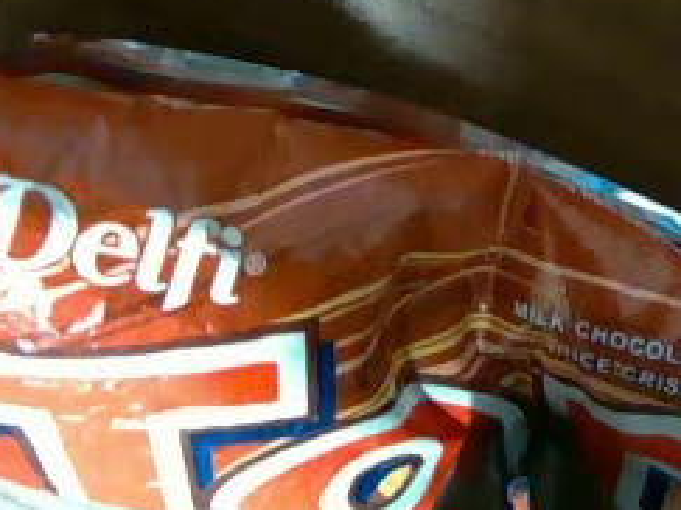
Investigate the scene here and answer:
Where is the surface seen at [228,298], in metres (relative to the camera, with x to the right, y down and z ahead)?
(-0.008, 0.003, 0.076)

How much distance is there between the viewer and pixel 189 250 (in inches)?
2.93

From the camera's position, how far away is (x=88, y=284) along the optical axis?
0.249ft

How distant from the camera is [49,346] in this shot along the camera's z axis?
79 millimetres

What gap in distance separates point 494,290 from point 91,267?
3.3 cm

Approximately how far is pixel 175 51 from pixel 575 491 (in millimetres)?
50

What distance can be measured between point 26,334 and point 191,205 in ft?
0.057

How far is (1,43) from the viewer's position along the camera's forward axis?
8.8 centimetres

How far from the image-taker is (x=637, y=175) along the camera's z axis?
0.082 m

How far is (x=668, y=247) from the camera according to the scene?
0.255ft

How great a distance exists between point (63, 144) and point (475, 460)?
0.043 meters

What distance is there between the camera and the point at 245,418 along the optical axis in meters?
0.081

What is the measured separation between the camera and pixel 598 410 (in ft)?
0.276

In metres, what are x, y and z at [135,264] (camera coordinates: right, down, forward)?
(-0.015, 0.001, 0.075)

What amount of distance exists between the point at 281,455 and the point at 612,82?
44 millimetres

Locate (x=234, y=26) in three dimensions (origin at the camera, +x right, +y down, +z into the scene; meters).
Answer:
(-0.009, -0.020, 0.082)

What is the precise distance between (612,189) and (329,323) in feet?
0.093

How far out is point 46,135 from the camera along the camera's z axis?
72mm
